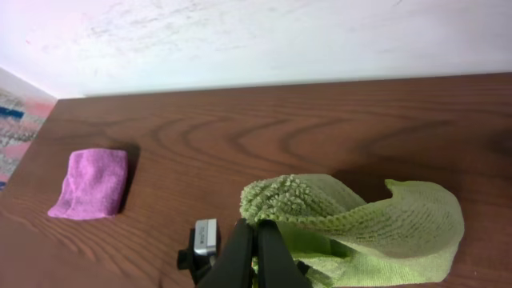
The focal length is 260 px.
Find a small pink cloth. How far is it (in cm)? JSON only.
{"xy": [94, 180], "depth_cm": 47.5}
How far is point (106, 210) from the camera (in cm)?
45.3
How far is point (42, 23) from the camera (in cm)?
54.6
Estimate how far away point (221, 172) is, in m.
0.408
